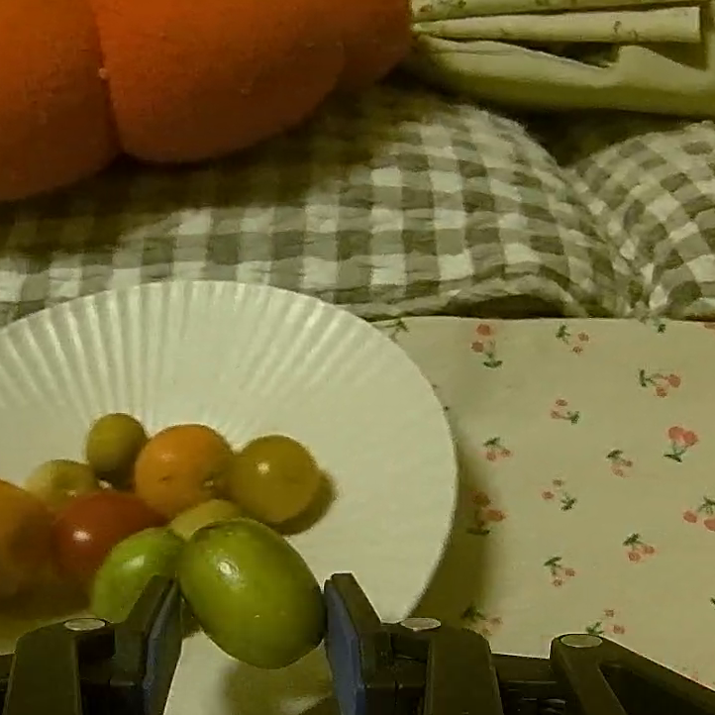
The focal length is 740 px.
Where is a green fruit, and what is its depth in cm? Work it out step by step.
Pixel: (246, 581)
Edge pixels: (207, 525), (297, 660)
Apparent span = sqrt((297 - 207)^2 + (660 - 525)^2) = 162 px
Actual span: about 3.1 cm
Distance = focal length * actual span / apparent span = 740 * 3.1 / 162 = 14.2 cm
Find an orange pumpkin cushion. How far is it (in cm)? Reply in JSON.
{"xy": [180, 46], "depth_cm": 30.8}
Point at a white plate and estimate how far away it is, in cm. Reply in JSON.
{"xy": [235, 358], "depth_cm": 29.3}
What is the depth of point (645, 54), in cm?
37.4
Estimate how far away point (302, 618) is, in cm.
13.3
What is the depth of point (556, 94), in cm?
42.5
